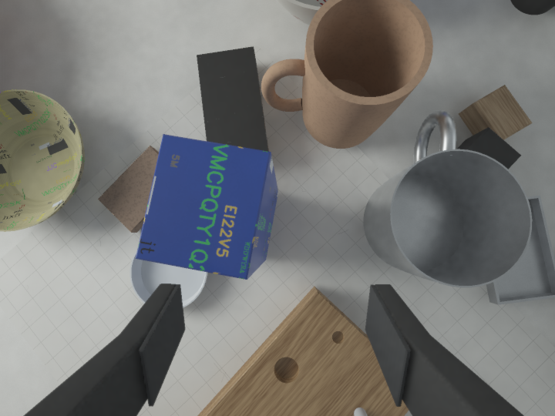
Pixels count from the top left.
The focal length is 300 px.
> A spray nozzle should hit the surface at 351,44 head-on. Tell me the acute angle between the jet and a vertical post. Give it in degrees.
89
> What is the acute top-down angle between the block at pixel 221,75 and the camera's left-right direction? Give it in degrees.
82
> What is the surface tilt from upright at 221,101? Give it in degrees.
90
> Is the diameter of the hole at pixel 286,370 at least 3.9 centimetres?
nope
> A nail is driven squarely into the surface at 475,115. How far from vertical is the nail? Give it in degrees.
90
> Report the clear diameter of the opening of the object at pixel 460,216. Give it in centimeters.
8.6
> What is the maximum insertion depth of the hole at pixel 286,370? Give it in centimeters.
0.8
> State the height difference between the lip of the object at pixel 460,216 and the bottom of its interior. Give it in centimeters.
6.8
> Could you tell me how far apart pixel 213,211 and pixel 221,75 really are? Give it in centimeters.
16.0
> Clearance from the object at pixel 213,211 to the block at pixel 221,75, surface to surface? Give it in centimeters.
0.6
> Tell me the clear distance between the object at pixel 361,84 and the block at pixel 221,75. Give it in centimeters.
0.8
